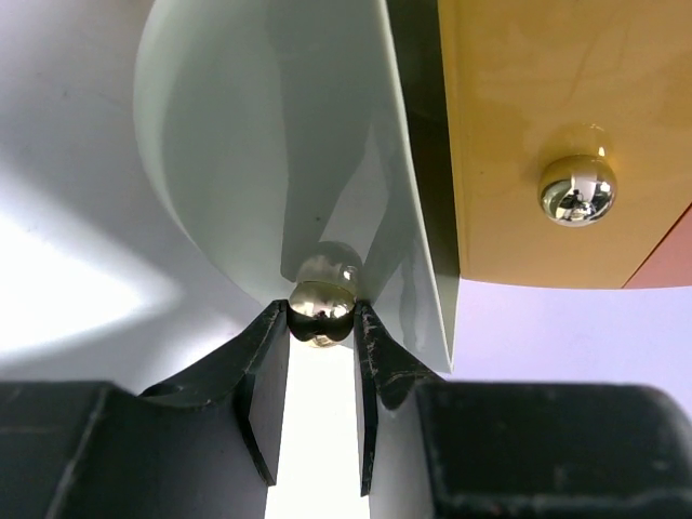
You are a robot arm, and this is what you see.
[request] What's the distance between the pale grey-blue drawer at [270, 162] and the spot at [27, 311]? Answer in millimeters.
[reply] 79 mm
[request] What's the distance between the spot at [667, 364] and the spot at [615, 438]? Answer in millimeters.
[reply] 643 mm
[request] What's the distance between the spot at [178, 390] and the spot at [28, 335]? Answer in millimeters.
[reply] 73 mm
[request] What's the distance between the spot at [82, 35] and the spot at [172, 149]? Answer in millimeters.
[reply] 48 mm
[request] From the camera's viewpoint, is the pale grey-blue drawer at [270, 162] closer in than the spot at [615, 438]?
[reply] no
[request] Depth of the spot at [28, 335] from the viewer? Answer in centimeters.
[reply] 11.5 cm
